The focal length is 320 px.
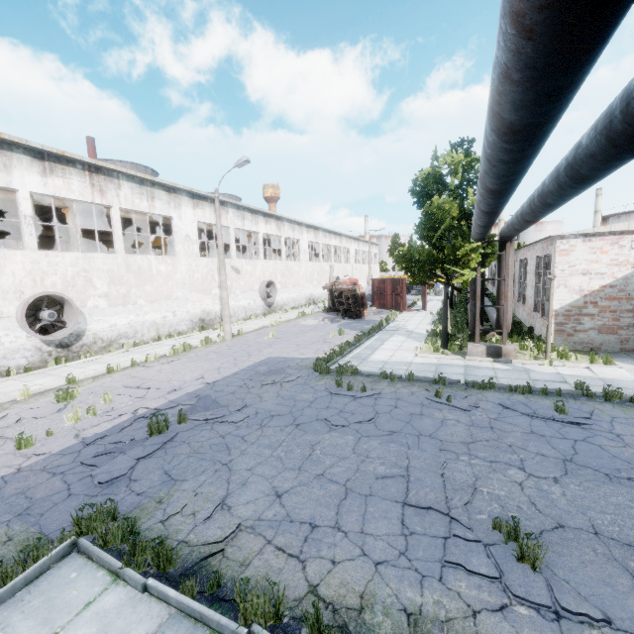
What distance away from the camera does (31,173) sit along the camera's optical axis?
1420 centimetres

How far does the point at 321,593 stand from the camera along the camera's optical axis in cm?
378

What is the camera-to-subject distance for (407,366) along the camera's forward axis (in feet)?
41.7

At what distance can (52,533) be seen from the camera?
16.0 ft

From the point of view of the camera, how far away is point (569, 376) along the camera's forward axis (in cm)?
1067

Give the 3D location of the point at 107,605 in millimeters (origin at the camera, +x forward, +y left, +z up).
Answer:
(3746, 2476, -3412)

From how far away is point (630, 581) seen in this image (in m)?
3.77

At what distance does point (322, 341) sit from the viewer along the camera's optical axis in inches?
707

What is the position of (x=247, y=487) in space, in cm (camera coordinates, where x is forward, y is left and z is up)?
(574, 127, -310)

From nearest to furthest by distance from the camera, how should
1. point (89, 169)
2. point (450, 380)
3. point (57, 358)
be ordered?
point (450, 380) → point (57, 358) → point (89, 169)

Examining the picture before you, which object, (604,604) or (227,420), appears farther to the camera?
(227,420)

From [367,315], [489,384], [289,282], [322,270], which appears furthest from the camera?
[322,270]

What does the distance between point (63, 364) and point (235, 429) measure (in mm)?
12018

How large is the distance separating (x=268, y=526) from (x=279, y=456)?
190 centimetres

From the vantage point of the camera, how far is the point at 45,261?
14.7 m

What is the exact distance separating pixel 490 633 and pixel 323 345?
14.0 meters

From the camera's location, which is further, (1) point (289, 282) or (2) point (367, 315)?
(1) point (289, 282)

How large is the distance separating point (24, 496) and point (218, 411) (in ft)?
13.8

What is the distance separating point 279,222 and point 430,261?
2202 cm

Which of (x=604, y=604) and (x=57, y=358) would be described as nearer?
(x=604, y=604)

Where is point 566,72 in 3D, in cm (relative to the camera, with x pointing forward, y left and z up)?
(177, -139, 136)

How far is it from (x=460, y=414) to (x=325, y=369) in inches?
203

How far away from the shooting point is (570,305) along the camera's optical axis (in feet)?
45.4
